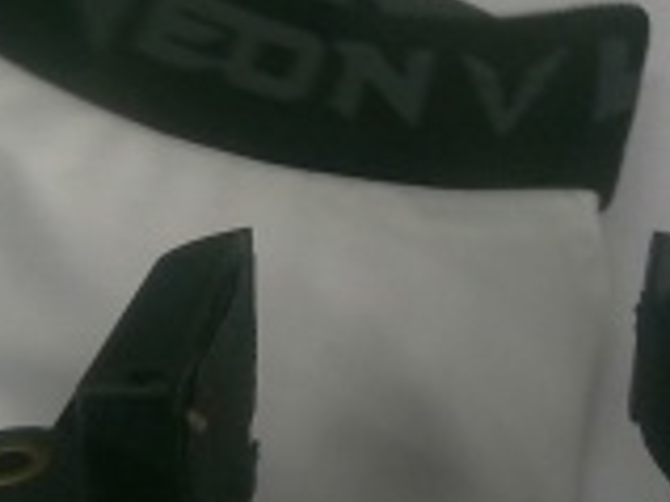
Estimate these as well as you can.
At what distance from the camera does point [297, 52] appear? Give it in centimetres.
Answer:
15.5 centimetres
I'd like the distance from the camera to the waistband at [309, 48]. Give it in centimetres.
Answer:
15.5 centimetres
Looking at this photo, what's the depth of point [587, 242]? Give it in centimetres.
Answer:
14.6 centimetres
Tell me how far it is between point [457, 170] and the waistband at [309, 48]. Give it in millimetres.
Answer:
33 millimetres
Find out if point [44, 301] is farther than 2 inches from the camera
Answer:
yes
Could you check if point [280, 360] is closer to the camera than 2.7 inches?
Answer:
no
